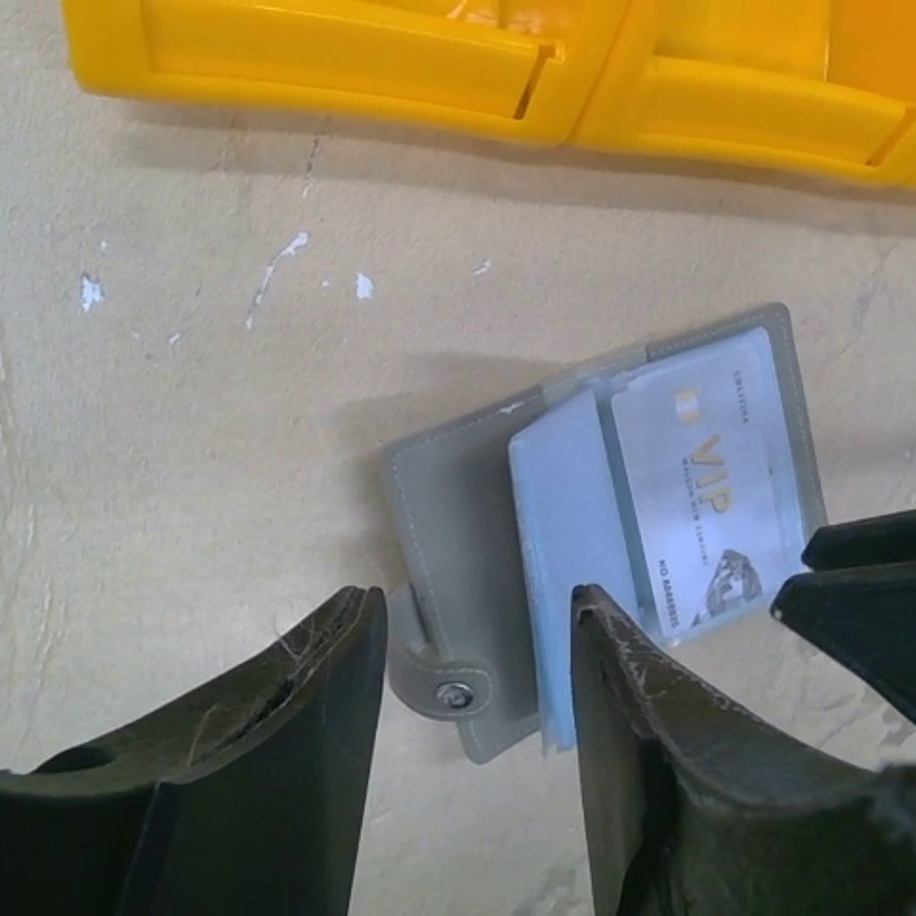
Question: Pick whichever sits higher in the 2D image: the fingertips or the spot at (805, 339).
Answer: the spot at (805, 339)

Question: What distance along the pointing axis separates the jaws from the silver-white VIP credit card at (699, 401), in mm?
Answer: 116

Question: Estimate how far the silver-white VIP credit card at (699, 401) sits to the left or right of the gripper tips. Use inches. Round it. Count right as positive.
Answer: 3

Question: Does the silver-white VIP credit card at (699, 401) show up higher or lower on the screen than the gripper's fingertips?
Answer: higher

